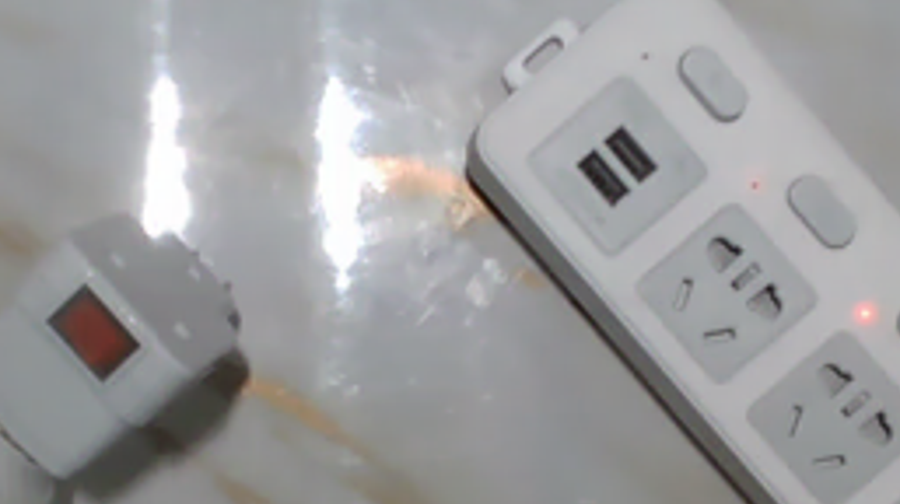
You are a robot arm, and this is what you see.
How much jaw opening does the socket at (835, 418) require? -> Approximately 0.034 m.
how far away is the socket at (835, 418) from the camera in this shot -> Approximately 0.395 m.
